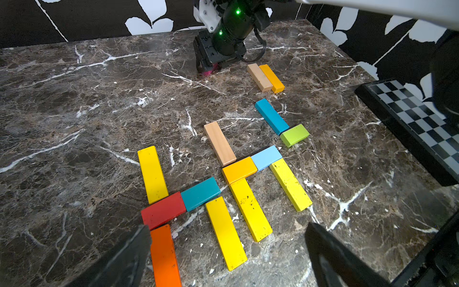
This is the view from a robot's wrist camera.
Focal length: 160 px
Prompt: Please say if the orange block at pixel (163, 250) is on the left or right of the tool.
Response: Left.

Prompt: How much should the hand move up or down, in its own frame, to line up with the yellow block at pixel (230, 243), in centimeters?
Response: Down: 14.4 centimeters.

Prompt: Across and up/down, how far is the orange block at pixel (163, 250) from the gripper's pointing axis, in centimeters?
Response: Left: 8.4 centimeters, down: 13.7 centimeters.

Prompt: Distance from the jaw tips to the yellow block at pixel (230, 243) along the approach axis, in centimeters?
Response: About 8.2 centimeters.

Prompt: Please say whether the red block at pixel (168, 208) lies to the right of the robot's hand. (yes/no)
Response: No.

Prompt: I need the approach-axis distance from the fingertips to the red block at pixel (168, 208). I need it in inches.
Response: About 4.3 inches.

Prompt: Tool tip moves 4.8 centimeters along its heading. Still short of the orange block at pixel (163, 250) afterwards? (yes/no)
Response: Yes.

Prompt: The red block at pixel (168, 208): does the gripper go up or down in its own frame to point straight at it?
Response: Down.

